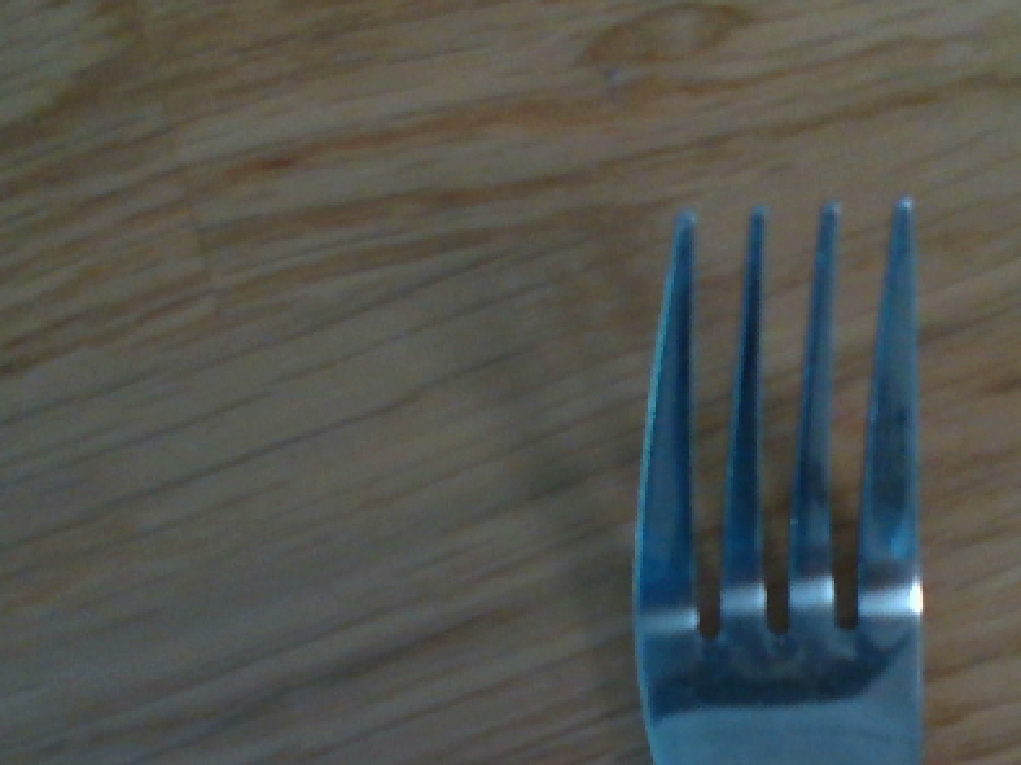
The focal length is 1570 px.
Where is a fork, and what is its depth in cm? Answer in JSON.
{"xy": [783, 724], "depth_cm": 15.2}
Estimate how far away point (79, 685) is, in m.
0.16
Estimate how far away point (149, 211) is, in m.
0.17
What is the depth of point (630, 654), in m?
0.16
